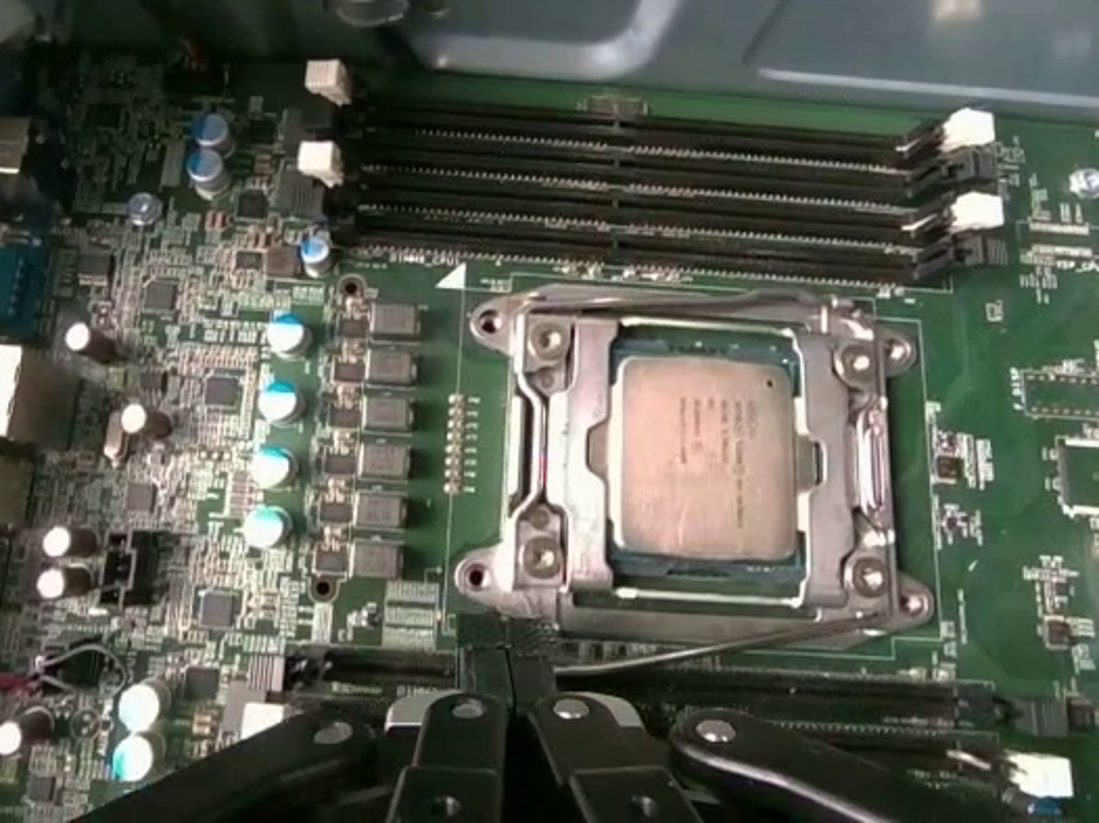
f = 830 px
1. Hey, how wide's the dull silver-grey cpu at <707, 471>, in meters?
0.04 meters
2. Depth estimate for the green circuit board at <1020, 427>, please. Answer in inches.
7 inches
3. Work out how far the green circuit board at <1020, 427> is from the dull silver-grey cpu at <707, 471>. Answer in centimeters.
8 centimeters
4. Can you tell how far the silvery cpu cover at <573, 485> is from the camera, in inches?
7 inches
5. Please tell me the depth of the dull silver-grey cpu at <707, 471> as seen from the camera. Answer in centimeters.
17 centimeters
